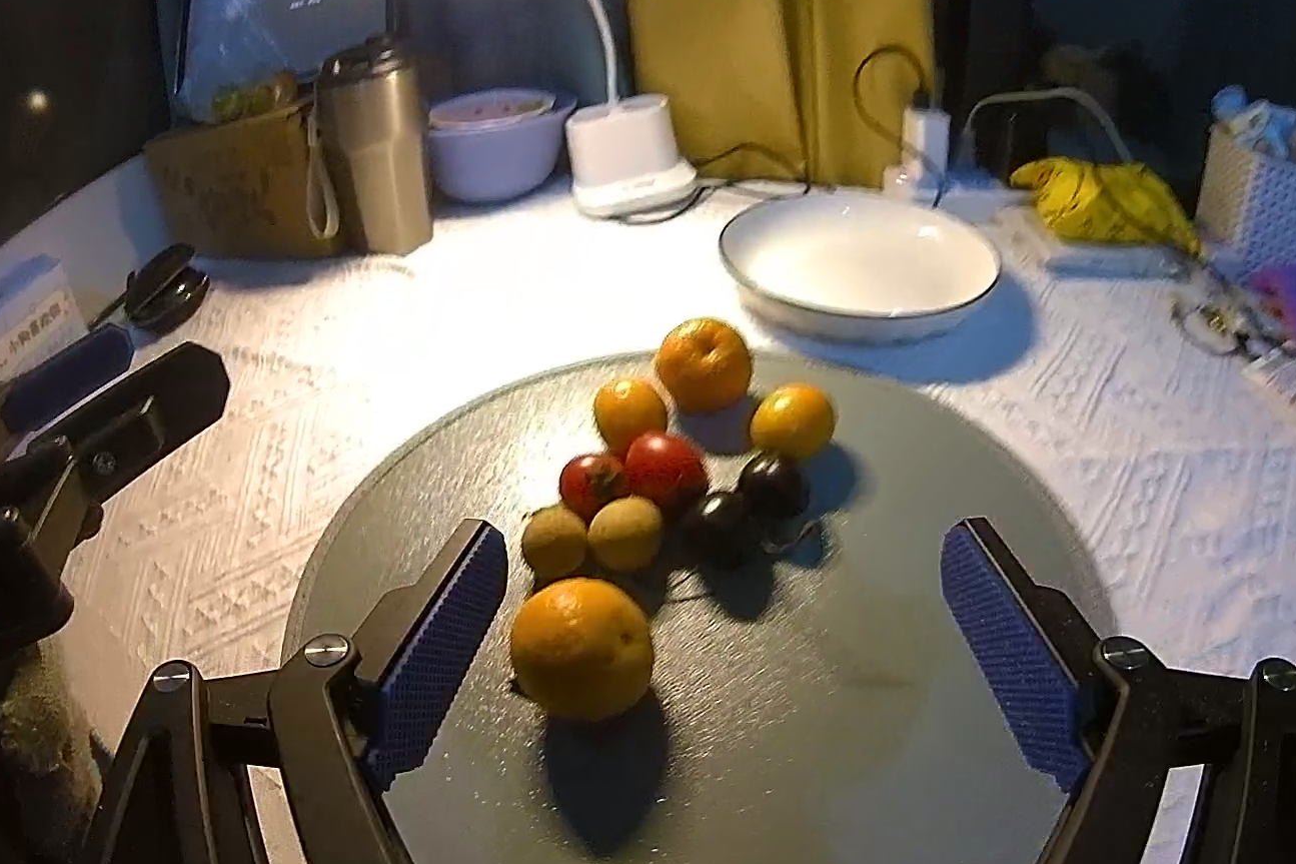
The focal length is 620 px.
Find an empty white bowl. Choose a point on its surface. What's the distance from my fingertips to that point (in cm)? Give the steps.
Where the fingertips would meet: at (728, 524), depth ≈ 12.9 cm
Empty white bowl: at (859, 270), depth ≈ 39.5 cm
Ahead = object depth - fingertip depth = 39.5 - 12.9 = 26.6 cm
Right of the fingertips ≈ 8.8 cm
Down from the fingertips ≈ -9.1 cm
Distance = √(ahead² + right² + down²) = √(26.6² + 8.8² + (-9.1)²) = 29.5 cm
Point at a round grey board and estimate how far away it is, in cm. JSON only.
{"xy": [832, 779], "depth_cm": 14.9}
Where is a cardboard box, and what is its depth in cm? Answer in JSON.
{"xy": [234, 190], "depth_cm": 39.7}
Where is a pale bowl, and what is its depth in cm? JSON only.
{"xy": [496, 149], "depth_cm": 46.3}
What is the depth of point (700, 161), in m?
0.554
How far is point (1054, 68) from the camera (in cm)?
49.6
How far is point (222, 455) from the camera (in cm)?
25.3
